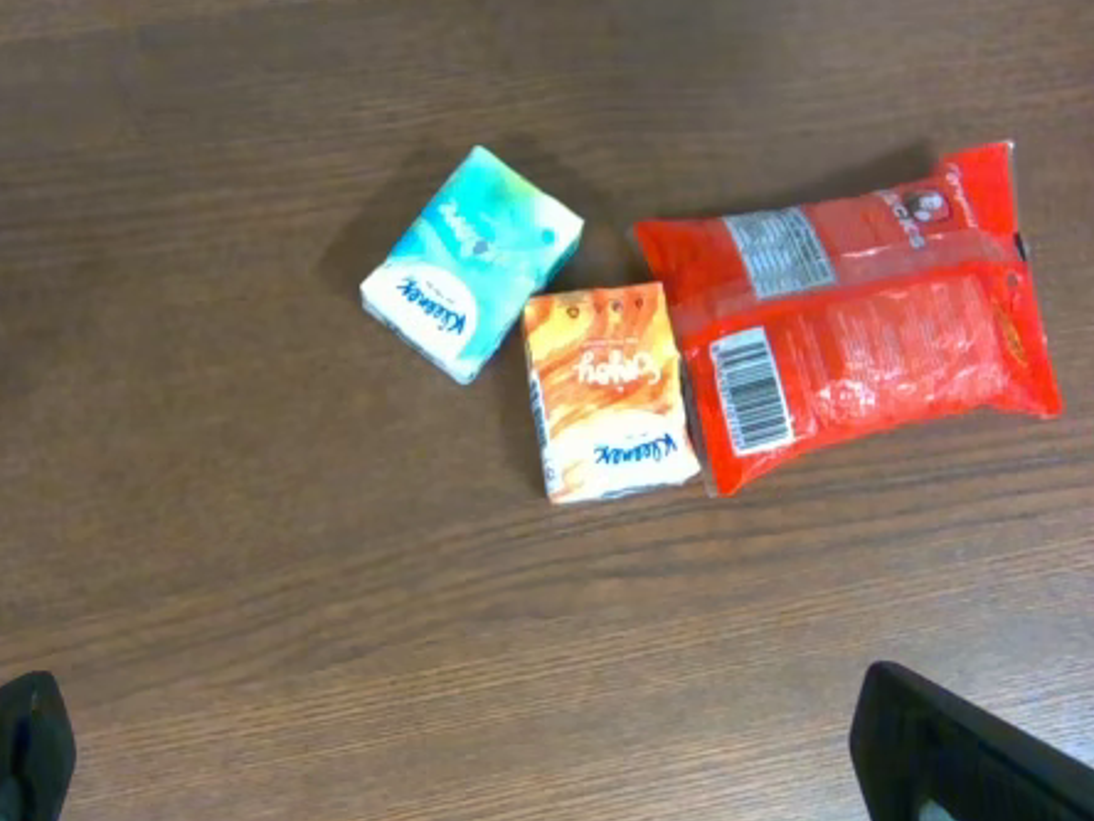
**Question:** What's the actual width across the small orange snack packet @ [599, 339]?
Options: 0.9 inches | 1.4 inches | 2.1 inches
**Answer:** 2.1 inches

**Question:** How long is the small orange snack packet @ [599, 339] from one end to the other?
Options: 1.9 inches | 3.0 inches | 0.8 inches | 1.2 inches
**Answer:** 3.0 inches

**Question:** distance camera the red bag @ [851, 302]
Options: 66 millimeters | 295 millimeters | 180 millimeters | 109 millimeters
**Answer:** 295 millimeters

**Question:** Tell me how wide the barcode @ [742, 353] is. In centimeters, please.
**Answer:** 2.2 centimeters

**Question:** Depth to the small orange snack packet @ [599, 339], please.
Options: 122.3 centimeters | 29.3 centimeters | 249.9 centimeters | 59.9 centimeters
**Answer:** 29.3 centimeters

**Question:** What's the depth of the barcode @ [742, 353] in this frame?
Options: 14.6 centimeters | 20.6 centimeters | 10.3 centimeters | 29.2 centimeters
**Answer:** 29.2 centimeters

